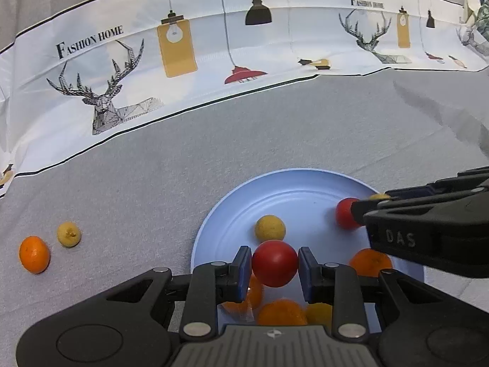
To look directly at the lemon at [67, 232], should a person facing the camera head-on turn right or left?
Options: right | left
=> right
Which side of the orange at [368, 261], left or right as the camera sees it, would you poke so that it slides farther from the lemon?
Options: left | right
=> left
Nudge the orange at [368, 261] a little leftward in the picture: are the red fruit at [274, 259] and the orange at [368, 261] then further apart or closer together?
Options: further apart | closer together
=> closer together
